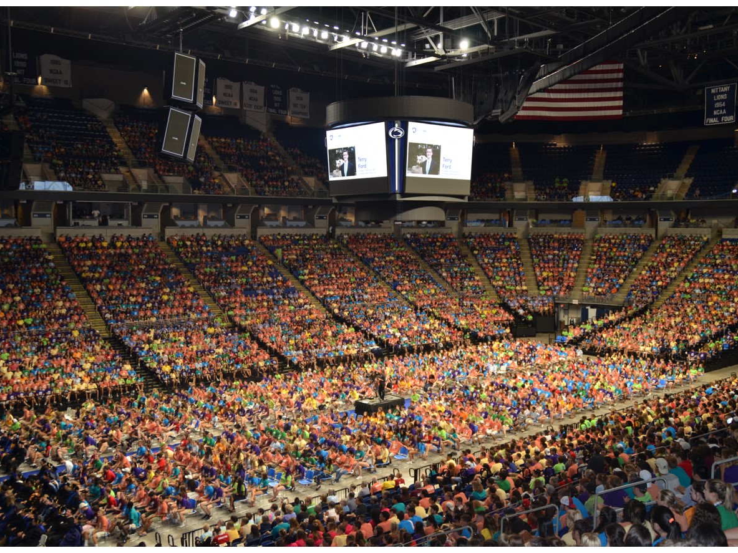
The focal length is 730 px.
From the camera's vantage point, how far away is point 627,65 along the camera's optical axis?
4713 centimetres

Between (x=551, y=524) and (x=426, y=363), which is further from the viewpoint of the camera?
(x=426, y=363)

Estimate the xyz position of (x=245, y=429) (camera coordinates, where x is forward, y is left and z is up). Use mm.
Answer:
(22721, 3864, -4800)

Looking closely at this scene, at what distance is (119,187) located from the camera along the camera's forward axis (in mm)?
38991

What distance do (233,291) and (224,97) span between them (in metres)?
18.3

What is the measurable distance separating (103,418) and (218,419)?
3659 millimetres

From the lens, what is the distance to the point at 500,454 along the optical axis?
60.2 feet

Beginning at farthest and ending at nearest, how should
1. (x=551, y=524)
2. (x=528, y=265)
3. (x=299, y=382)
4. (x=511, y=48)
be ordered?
(x=528, y=265) → (x=511, y=48) → (x=299, y=382) → (x=551, y=524)

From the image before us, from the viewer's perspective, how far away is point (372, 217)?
29.6 meters

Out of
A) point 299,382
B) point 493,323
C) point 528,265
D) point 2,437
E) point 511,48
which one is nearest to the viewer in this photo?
point 2,437

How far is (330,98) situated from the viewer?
184ft

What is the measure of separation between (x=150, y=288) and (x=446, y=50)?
1849cm

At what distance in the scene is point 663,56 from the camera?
41914mm

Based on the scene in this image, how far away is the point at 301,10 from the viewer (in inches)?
1316

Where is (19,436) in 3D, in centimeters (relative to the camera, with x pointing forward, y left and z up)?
(2144, 1035, -472)

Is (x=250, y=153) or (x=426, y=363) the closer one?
(x=426, y=363)

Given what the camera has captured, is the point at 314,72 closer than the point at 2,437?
No

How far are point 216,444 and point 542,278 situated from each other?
1254 inches

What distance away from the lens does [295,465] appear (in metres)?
19.6

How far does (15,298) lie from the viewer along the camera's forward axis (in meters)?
31.8

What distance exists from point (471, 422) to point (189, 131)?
13.4 m

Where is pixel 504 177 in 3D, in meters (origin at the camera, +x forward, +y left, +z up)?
(55.43, -10.34, 7.50)

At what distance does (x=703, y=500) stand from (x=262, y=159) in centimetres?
4252
